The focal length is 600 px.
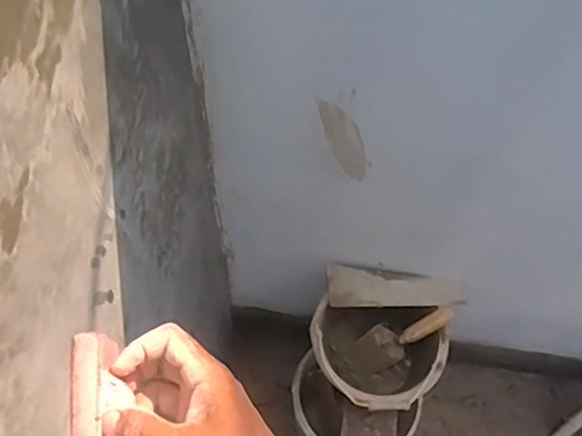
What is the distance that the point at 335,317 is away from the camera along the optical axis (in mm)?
1324

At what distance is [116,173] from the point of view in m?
0.567

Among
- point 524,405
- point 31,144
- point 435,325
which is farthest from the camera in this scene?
point 524,405

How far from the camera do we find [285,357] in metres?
1.791

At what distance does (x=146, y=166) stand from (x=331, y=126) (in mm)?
307

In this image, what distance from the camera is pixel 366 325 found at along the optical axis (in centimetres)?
131.9

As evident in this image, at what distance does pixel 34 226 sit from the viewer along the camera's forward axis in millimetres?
411

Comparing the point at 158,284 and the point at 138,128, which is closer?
the point at 138,128

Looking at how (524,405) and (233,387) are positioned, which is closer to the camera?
(233,387)

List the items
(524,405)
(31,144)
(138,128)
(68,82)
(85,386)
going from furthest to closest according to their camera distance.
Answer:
(524,405)
(138,128)
(68,82)
(31,144)
(85,386)

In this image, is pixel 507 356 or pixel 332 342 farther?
pixel 507 356

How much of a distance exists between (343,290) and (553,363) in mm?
907

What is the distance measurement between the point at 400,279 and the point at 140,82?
2.677ft

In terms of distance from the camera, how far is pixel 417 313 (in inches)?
49.94

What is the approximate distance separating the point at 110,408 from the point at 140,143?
328mm

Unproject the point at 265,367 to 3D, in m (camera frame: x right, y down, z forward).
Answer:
(-0.075, 0.451, 1.796)

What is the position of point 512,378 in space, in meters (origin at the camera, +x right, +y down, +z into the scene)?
(0.647, 0.468, 1.746)

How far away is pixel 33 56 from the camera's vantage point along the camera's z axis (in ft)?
1.241

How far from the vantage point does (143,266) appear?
2.309 feet

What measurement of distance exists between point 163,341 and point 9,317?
0.103 meters

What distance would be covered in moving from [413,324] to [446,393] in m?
0.531

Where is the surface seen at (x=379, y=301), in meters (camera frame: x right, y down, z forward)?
(0.184, 0.174, 1.242)

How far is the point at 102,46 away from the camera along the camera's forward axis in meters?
0.489
